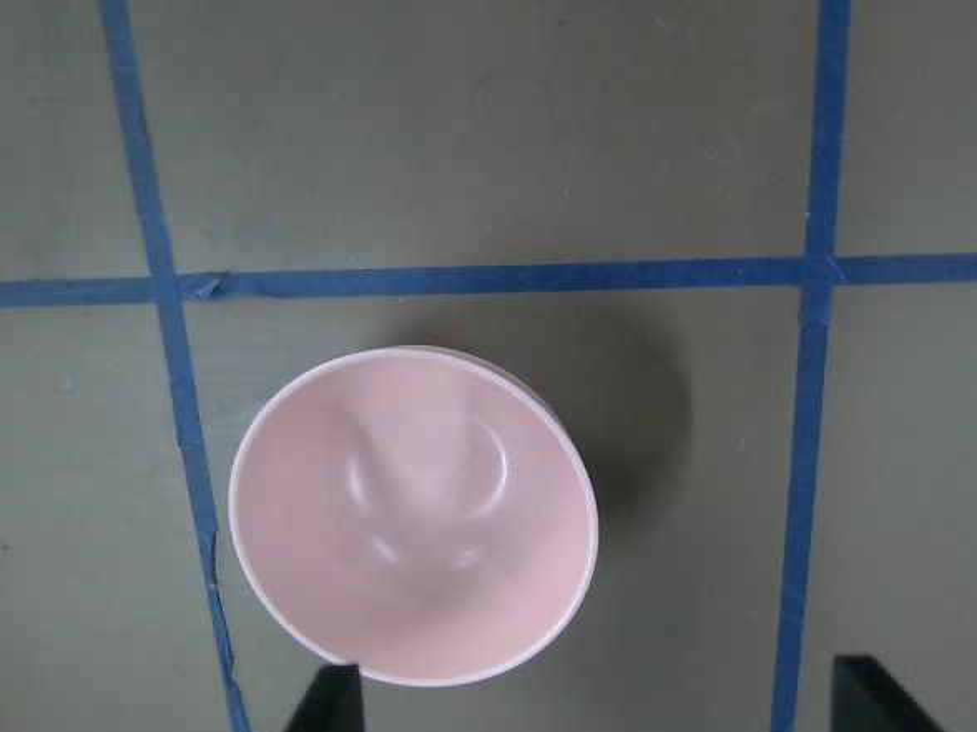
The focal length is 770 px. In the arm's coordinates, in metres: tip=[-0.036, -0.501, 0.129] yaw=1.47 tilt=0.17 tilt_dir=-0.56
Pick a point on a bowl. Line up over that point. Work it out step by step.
Bowl: pixel (412, 515)
Where the gripper would land: (594, 518)
Offset right in the image ≈ -0.071 m
Offset up in the image ≈ -0.020 m
Image right, in the arm's axes = (cos(yaw), sin(yaw)) = (cos(1.47), sin(1.47)) = (0.101, 0.995)
Image up, in the arm's axes = (-sin(yaw), cos(yaw)) = (-0.995, 0.101)
Move = offset right × image right + offset up × image up = -0.071 × (0.101, 0.995) + (-0.020) × (-0.995, 0.101) = (0.013, -0.073) m
New position = tip + move = (-0.036, -0.501) + (0.013, -0.073) = (-0.023, -0.574) m
Length of the move = √(0.013² + (-0.073)²) = 0.074 m
Lined up before the move (within 0.02 m)? 0.074 ≥ 0.02, so no
